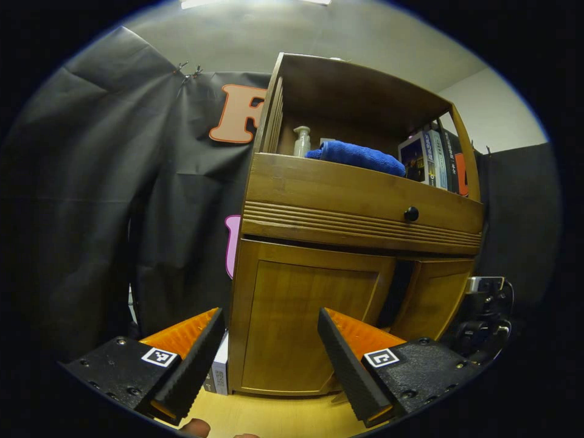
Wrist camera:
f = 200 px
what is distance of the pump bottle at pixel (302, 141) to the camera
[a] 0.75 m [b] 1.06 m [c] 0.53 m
c
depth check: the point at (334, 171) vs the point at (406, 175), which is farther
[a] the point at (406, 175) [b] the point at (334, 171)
a
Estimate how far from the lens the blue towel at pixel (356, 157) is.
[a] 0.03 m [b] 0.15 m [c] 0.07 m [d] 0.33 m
d
